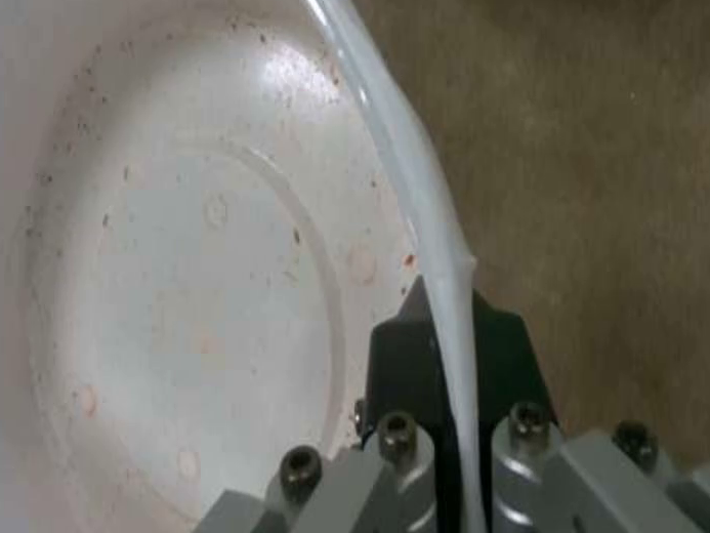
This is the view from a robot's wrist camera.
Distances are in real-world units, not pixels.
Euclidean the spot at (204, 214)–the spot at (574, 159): 52.8 cm
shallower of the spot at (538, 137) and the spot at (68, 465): the spot at (68, 465)
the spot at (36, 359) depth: 22.2 cm
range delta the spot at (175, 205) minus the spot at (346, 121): 3.1 cm
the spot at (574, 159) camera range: 60.4 cm
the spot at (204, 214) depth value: 20.2 cm
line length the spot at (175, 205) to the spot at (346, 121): 7.7 cm
